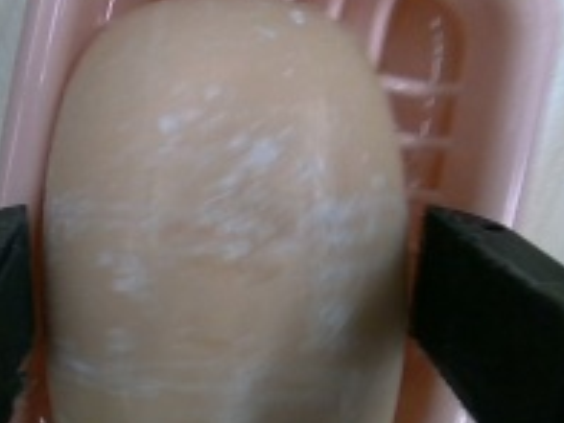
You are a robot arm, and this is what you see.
Input: Need depth of the pink soap dish @ (499, 12) from the camera. Answer in a sentence.
Output: The estimated depth of the pink soap dish @ (499, 12) from the camera is 112 mm.
Input: Need depth of the spot at (194, 15) from the camera. Answer in a sentence.
Output: The estimated depth of the spot at (194, 15) from the camera is 82 mm.
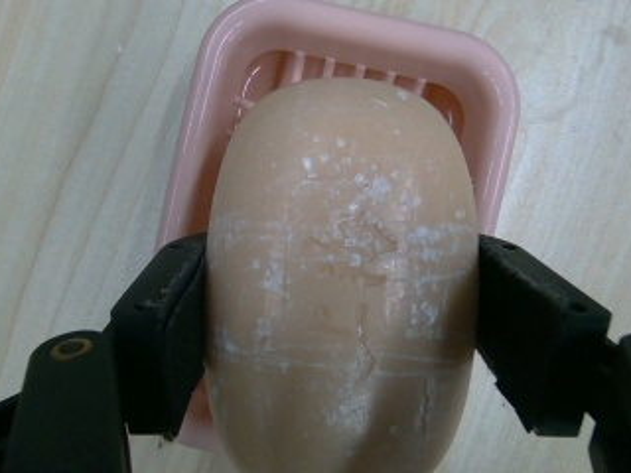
Input: Need depth of the spot at (497, 274) from the camera. Answer in a sentence.
Output: The estimated depth of the spot at (497, 274) from the camera is 84 mm.
Input: Need depth of the peach-coloured oval soap bar @ (342, 267) from the camera. Answer in a sentence.
Output: The estimated depth of the peach-coloured oval soap bar @ (342, 267) from the camera is 75 mm.
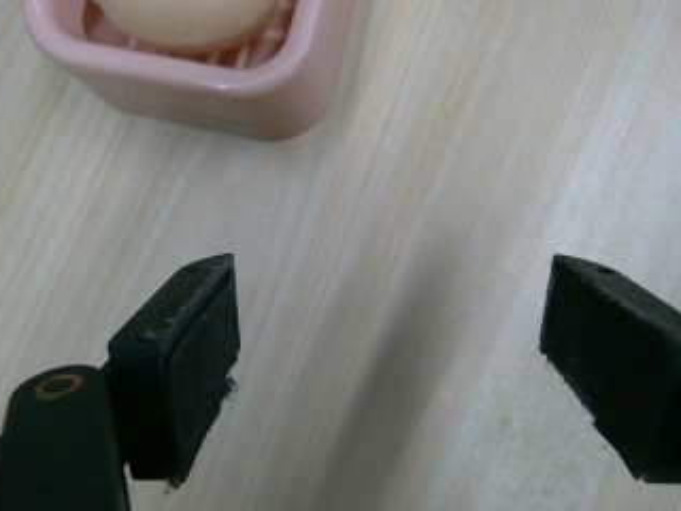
Input: Need depth of the soap dish @ (209, 79) from the camera. Answer in a sentence.
Output: The estimated depth of the soap dish @ (209, 79) from the camera is 122 mm.
Input: Need depth of the spot at (456, 86) from the camera. Answer in a sentence.
Output: The estimated depth of the spot at (456, 86) from the camera is 150 mm.
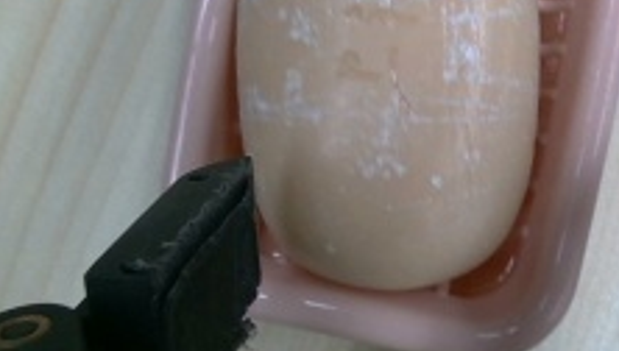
Input: Need depth of the spot at (335, 168) from the camera. Answer in a sentence.
Output: The estimated depth of the spot at (335, 168) from the camera is 105 mm.
Input: Need depth of the pink soap dish @ (609, 76) from the camera. Answer in a sentence.
Output: The estimated depth of the pink soap dish @ (609, 76) from the camera is 108 mm.
